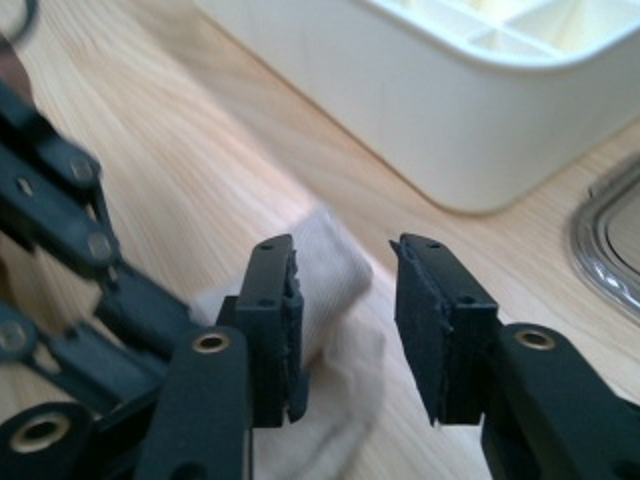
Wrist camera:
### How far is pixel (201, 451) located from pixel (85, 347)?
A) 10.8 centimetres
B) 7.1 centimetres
B

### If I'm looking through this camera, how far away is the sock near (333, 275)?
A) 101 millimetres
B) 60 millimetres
A

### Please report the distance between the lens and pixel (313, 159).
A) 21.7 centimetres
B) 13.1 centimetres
A

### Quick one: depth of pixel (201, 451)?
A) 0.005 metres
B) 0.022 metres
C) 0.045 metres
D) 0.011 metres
C

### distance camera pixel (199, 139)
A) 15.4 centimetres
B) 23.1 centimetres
B

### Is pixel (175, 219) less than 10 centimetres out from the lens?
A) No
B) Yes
A

